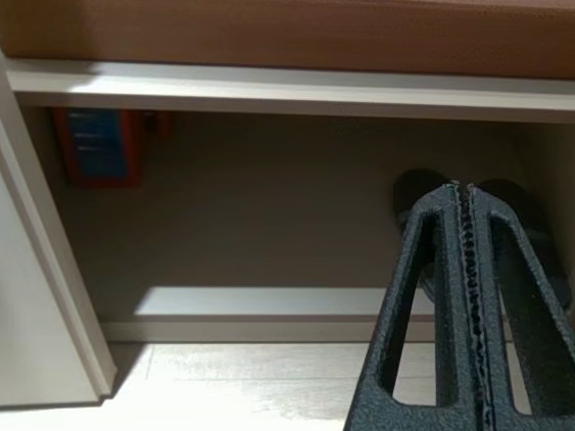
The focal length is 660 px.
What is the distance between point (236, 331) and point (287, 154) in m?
0.35

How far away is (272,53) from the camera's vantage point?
722mm

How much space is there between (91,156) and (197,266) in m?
0.26

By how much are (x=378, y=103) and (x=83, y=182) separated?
622mm

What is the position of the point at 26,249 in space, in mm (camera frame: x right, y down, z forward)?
(-265, 37, 727)

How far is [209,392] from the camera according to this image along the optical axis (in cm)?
92.6

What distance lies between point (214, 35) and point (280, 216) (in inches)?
16.60

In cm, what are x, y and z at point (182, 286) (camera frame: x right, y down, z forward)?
(-14.9, 10.5, 99.5)

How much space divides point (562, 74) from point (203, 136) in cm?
68.8

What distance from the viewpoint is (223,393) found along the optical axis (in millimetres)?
922

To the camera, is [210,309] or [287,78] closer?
[287,78]

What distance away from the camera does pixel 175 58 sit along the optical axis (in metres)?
0.73

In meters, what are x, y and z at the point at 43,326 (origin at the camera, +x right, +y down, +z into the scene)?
(-0.278, 0.130, 0.811)

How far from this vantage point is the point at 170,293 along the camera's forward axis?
0.99 meters

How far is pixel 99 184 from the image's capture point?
1142 mm

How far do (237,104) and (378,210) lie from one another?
0.44 metres

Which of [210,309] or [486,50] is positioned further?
[210,309]

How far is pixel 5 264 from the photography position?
74.1cm

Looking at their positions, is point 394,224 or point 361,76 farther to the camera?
point 394,224

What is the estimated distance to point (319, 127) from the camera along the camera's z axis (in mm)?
1235

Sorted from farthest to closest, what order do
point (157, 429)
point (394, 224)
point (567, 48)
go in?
point (394, 224), point (157, 429), point (567, 48)

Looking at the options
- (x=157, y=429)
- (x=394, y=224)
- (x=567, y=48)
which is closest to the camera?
(x=567, y=48)

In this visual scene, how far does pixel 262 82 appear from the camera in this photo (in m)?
0.72
